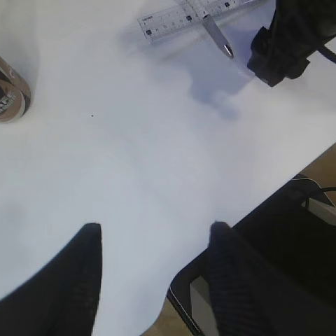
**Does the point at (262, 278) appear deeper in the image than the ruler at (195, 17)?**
No.

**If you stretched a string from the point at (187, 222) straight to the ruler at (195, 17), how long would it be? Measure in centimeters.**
23.3 cm.

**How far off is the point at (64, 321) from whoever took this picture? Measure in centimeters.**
7.3 cm.

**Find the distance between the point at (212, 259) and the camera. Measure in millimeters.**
113 mm.

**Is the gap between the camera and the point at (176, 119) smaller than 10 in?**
No.

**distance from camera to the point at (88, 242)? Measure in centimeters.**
10.1 cm.

